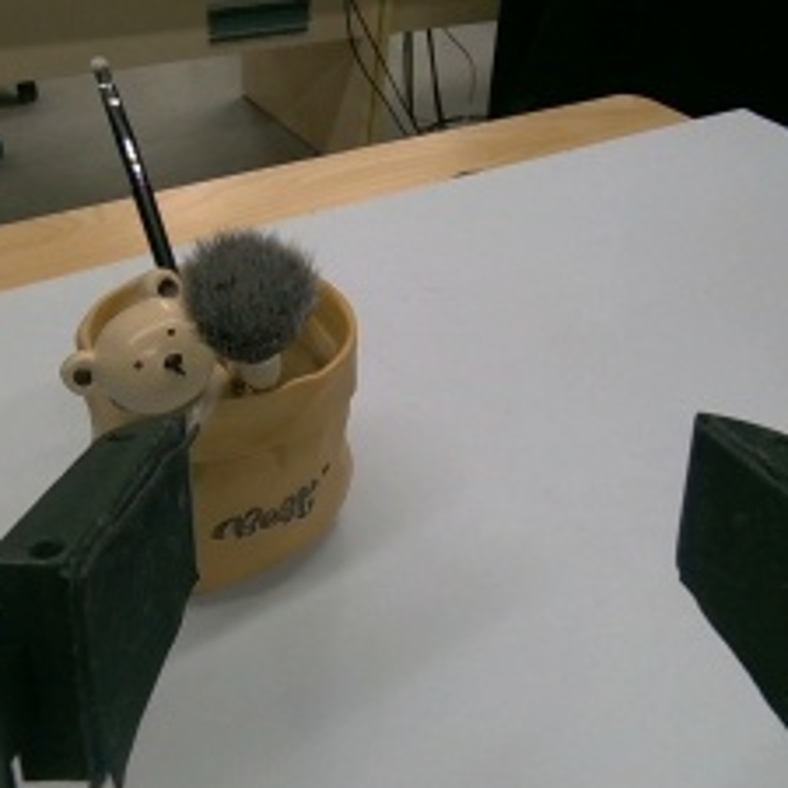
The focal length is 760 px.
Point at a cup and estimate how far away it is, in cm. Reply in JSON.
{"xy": [267, 474], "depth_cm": 21.0}
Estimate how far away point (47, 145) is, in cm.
178.1
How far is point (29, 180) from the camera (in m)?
1.65
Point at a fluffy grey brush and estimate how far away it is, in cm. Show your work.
Location: (250, 295)
Endpoints: (213, 354), (273, 235)
Apparent size = sqrt((273 - 213)^2 + (354 - 235)^2) = 133 px
True size: about 2.5 cm
Depth = focal length * true size / apparent size = 760 * 2.5 / 133 = 14.3 cm
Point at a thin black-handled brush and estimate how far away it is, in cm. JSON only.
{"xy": [131, 155], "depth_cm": 21.7}
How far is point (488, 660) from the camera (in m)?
0.23
